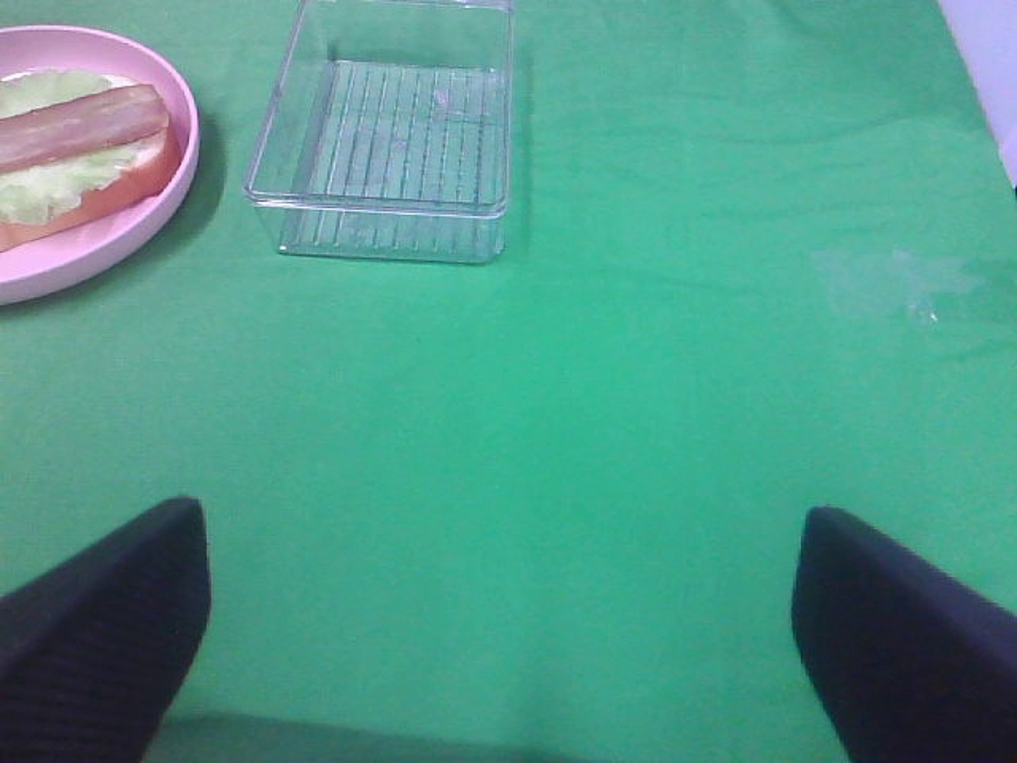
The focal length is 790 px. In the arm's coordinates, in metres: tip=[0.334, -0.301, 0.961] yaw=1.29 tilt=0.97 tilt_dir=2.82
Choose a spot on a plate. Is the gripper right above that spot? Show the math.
Plate: at (112, 239)
Going straight down, the gripper lands: below the picture
Gap right in the picture ≈ -0.178 m
Gap up in the picture ≈ 0.231 m
Picture right, in the arm's axes = (cos(yaw), sin(yaw)) = (cos(1.29), sin(1.29)) = (0.277, 0.961)
Picture up, in the arm's axes = (-sin(yaw), cos(yaw)) = (-0.961, 0.277)
Move = gap right · picture right + gap up · picture up = -0.178 · (0.277, 0.961) + 0.231 · (-0.961, 0.277) = (-0.271, -0.107) m
Target = tip + move = (0.334, -0.301) + (-0.271, -0.107) = (0.063, -0.408) m
Distance to move = √((-0.271)² + (-0.107)²) = 0.291 m
Lined up (within 0.02 m)? 0.291 ≥ 0.02, so no
